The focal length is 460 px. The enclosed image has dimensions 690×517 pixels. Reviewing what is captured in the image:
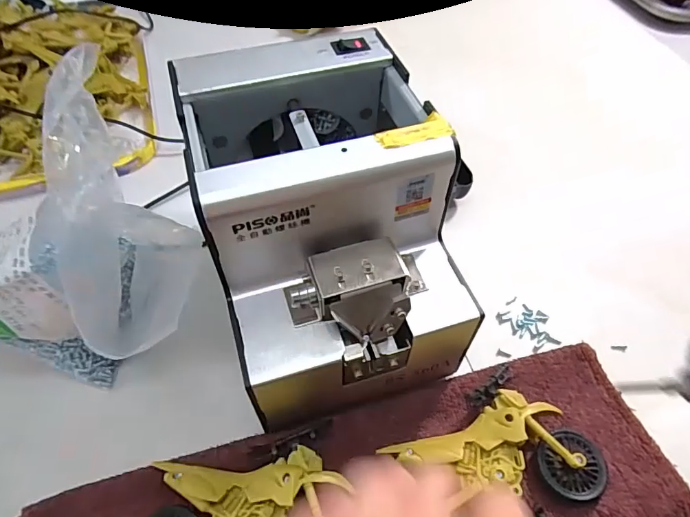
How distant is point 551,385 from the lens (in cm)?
29.6

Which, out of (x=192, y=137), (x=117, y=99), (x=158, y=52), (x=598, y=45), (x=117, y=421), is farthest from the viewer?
(x=598, y=45)

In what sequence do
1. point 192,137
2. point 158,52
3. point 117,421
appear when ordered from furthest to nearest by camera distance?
point 158,52 → point 117,421 → point 192,137

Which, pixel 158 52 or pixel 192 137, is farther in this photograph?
pixel 158 52

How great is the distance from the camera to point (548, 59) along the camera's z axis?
1.931ft

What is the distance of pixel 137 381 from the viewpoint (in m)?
0.301

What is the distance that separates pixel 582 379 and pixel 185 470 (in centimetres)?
24.6

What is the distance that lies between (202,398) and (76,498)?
0.083 m

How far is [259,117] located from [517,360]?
22.4 cm

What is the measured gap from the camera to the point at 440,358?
275 mm

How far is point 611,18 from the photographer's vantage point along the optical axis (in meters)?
0.581

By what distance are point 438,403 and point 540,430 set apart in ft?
0.192

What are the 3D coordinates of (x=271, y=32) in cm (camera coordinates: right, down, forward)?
(-9.0, -27.7, 56.4)

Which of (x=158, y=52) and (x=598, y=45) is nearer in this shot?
(x=158, y=52)

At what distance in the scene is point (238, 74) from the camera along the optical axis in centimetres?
25.8

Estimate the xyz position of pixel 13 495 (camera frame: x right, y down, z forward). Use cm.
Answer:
(-18.6, 13.3, 25.8)

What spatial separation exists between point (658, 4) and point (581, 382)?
53.2 cm

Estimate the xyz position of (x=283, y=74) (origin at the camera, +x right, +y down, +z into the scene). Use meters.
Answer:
(-0.035, -0.104, 0.260)

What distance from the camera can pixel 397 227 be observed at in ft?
0.887

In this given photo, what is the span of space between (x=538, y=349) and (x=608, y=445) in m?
0.069

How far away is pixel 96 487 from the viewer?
0.255 meters

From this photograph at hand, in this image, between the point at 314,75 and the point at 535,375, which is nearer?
the point at 314,75

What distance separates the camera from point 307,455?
0.825ft
